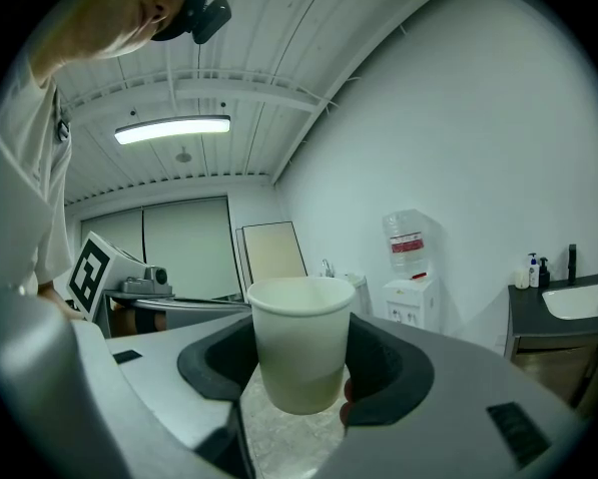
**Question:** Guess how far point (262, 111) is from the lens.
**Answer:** 149.4 centimetres

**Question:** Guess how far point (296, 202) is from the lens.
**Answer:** 250.1 centimetres

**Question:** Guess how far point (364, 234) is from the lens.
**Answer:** 139.0 centimetres

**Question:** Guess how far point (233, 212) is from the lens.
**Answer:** 267.2 centimetres

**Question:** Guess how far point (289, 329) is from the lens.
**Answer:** 6.1 centimetres

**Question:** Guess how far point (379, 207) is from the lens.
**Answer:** 119.6 centimetres

